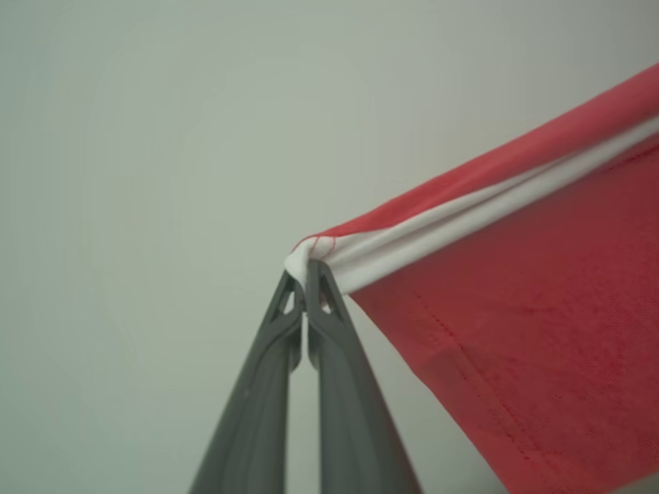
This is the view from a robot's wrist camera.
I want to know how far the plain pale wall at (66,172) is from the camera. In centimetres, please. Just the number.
40.8
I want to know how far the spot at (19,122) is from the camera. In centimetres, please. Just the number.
39.9
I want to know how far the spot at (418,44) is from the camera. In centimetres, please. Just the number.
42.7
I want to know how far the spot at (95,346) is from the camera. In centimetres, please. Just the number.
41.5
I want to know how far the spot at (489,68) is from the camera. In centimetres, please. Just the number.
43.8
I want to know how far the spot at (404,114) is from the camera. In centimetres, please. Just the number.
42.5
